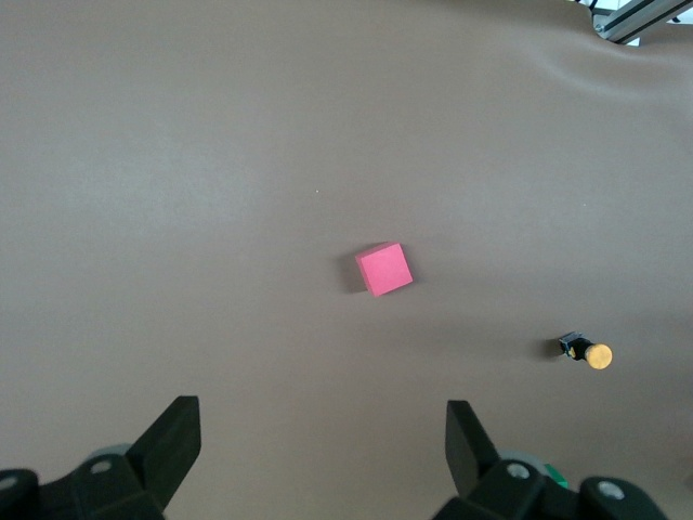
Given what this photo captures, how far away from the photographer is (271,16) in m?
0.60

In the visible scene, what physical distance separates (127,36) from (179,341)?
44.0cm

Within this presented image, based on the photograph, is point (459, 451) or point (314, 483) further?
point (314, 483)

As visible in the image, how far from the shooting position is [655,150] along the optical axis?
2.237 ft

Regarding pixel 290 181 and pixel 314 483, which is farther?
pixel 314 483

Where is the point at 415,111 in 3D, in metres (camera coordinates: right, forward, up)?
(0.099, 0.633, 0.232)

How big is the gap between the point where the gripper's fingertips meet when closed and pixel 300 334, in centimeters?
48.8

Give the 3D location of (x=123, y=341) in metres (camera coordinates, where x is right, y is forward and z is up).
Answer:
(-0.335, 0.618, -0.114)

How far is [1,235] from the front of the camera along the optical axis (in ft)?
1.92

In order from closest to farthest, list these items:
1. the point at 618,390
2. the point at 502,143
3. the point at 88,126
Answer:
the point at 88,126 → the point at 502,143 → the point at 618,390

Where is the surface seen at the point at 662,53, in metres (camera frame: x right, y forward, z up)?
(0.495, 0.661, 0.335)

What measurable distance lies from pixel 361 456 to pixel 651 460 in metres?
0.52

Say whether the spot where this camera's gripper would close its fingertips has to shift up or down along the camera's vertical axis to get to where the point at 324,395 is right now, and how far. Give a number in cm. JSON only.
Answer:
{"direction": "down", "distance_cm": 14.4}

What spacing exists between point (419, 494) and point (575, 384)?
0.32m

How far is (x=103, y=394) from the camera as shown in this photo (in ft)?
2.04

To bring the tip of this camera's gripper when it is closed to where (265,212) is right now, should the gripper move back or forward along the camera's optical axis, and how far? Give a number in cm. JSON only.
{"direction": "forward", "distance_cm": 45.9}

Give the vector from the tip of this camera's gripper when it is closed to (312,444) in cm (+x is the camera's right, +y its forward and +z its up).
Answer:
(-4.9, 50.1, -22.4)

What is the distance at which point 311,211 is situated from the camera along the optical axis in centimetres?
63.0

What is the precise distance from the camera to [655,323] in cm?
71.2

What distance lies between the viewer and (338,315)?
64.9 centimetres

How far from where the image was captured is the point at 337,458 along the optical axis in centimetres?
67.1

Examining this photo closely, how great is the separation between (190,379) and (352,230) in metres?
0.34

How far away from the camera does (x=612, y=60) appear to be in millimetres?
651

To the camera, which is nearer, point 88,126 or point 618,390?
point 88,126

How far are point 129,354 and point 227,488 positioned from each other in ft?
0.85

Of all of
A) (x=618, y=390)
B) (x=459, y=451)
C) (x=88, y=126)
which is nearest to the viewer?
(x=459, y=451)

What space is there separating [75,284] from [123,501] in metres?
0.62
